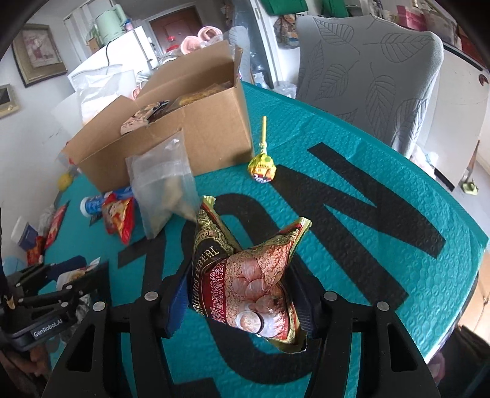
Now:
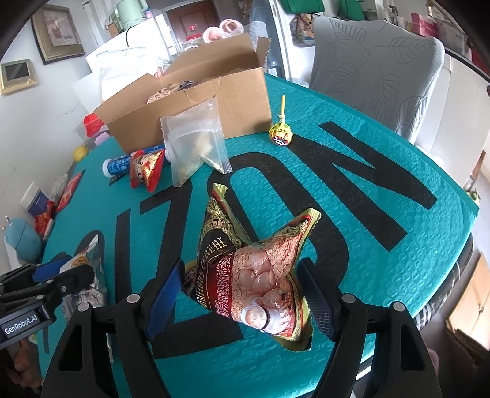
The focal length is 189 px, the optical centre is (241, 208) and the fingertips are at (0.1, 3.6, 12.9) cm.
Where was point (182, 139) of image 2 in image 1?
[148, 187]
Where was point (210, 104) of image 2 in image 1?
[176, 140]
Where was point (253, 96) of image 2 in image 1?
[227, 124]
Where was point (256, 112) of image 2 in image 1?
[233, 141]
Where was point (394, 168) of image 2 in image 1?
[398, 204]
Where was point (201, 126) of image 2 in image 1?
[167, 171]
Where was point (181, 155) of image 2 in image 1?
[150, 205]
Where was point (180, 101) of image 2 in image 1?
[144, 138]
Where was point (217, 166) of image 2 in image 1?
[190, 216]
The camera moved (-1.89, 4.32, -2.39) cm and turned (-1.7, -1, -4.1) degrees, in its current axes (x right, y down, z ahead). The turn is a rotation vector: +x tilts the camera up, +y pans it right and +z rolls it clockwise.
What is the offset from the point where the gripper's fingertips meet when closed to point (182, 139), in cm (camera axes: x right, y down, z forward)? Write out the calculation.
In image 1: (148, 187)
Lens distortion: too large to triangulate
Estimated depth ≈ 18.3 cm
Right of the camera ≈ -6.2 cm
Down from the camera ≈ -7.4 cm
Offset = (right, down, depth) - fingertips = (-6.2, -7.4, 18.3) - (0.1, 3.6, 12.9) = (-6.3, -11.0, 5.4) cm
Between the fingers? no
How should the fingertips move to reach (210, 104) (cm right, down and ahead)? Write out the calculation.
In image 1: (176, 140)
Lens distortion: noticeable, but triangulation still works here
Corrected for the turn = (176, 140) rotated by (1.7, 1, 4.1) degrees = (184, 130)
Parallax in x = 184 - 210 = -26 px
Pixels from centre = 184 - 241 = -57 px
Depth = (focal length · move right - pixels from centre · move ahead) / parallax = (189 · (-1.89) - (-57) · (-2.39)) / (-26) = (-357.21 - 136.23) / (-26) = -493.44 / (-26) = 19.0 cm
Right of the camera ≈ -3.5 cm
Down from the camera ≈ -11.9 cm
Offset = (right, down, depth) - fingertips = (-3.5, -11.9, 19.0) - (0.1, 3.6, 12.9) = (-3.6, -15.5, 6.1) cm
Between the fingers? no
